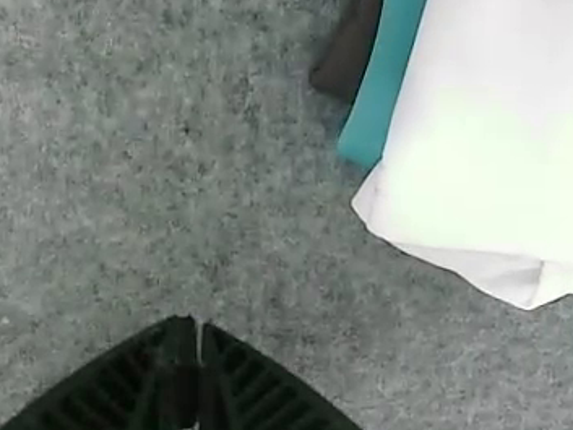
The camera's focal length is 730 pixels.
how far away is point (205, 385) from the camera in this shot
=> about 12.1 centimetres
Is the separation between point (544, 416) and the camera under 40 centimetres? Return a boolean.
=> true
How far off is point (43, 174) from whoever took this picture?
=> about 22.0 centimetres
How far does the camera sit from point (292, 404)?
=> about 10.9 centimetres
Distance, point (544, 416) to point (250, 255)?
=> about 12.1 centimetres
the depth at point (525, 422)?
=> about 26.4 centimetres
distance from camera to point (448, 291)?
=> about 24.4 centimetres
